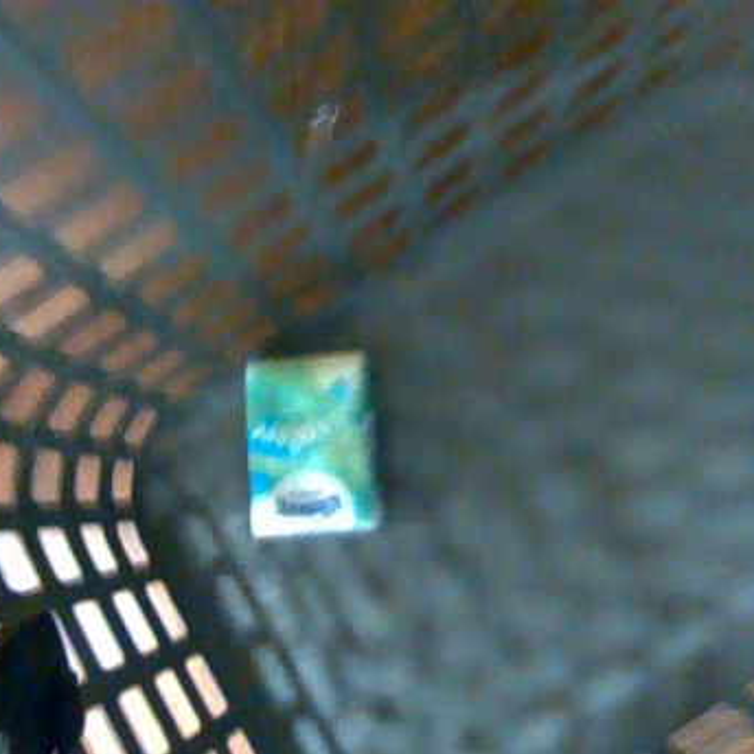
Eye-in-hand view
Question: How far sideways must you move the gripper to be aligned with the green packet at <314, 478>?
Options: 46 mm to the right | 46 mm to the left
Answer: 46 mm to the left

Question: Forward distance along the gripper's axis, fingertips to the green packet at <314, 478>?
Options: 117 mm | 281 mm | 181 mm | 76 mm
Answer: 181 mm

